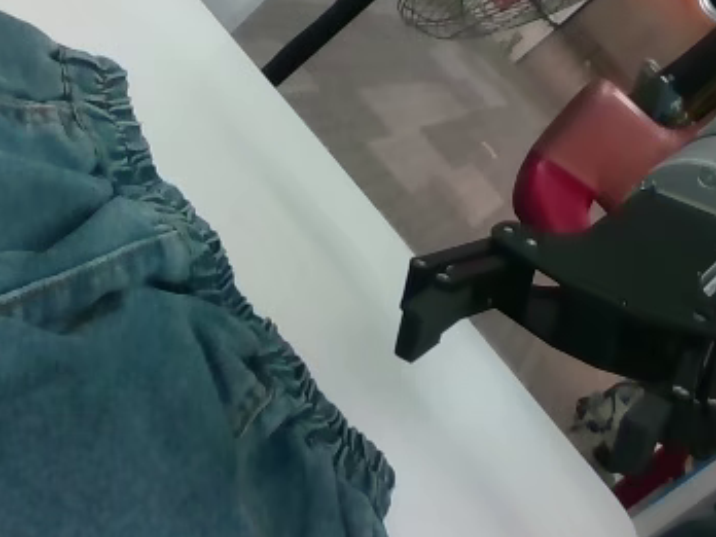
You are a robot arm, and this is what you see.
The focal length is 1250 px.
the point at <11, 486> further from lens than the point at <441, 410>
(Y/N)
N.
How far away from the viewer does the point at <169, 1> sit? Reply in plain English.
Somewhere near 31.0in.
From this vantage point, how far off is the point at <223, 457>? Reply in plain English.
I'd estimate 17.7in.
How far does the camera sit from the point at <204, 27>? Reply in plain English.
Approximately 31.9in.
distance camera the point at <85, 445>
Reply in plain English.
Looks like 15.2in.
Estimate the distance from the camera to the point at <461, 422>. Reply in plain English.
The depth is 26.9in.
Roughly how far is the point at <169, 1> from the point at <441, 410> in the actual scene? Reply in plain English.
They're about 12.5in apart.
